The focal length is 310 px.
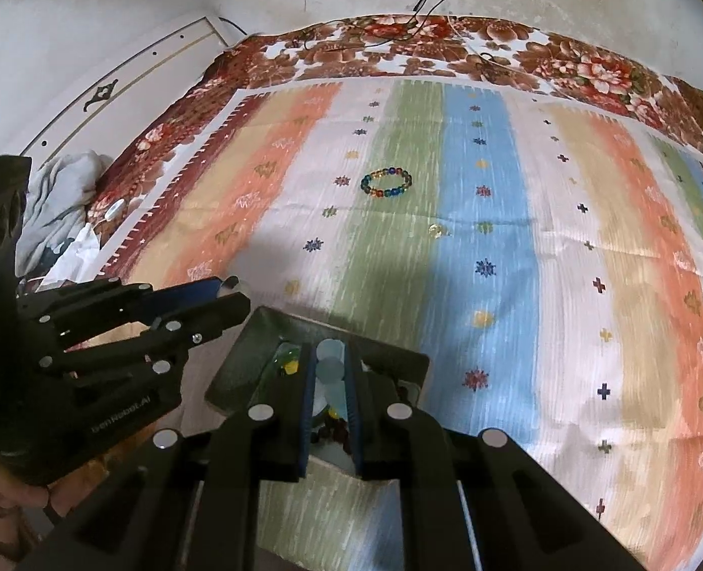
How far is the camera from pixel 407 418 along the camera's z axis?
75 millimetres

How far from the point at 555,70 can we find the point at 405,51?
415mm

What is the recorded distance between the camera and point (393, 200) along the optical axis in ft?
1.220

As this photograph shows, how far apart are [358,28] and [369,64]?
29.0 cm

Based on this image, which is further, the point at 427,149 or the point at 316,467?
the point at 427,149

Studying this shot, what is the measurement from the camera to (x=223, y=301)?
14.4 centimetres

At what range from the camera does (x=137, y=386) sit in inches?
3.21

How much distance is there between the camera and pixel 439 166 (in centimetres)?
39.4

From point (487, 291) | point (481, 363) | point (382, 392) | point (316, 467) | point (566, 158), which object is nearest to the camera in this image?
point (382, 392)

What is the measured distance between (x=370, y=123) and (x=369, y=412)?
50.7cm

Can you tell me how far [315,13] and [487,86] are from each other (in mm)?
736

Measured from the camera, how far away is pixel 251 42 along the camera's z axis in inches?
32.62

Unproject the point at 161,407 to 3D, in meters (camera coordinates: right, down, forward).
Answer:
(-0.065, 0.043, 0.086)

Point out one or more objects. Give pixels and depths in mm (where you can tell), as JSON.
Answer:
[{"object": "pale blue bead bracelet", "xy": [329, 362]}, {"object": "tray", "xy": [250, 355], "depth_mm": 245}]

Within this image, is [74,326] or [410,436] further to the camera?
[74,326]

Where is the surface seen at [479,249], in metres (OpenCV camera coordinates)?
(0.139, -0.038, 0.313)

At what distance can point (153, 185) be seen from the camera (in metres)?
0.511

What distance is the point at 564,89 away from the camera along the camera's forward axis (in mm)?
500
